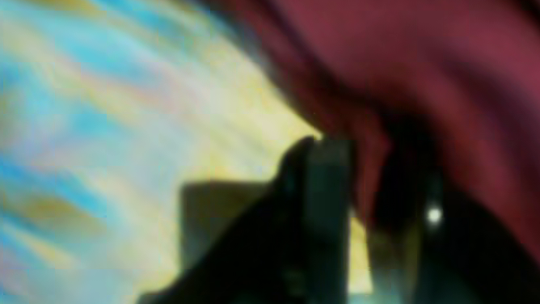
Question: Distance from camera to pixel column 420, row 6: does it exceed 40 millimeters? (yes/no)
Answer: yes

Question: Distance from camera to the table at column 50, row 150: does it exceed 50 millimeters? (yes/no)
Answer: yes

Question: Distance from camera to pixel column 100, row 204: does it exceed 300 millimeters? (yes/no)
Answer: no

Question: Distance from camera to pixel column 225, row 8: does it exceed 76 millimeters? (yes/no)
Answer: yes

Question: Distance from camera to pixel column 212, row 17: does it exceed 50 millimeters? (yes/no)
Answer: yes

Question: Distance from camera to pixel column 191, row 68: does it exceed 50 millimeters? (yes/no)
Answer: yes

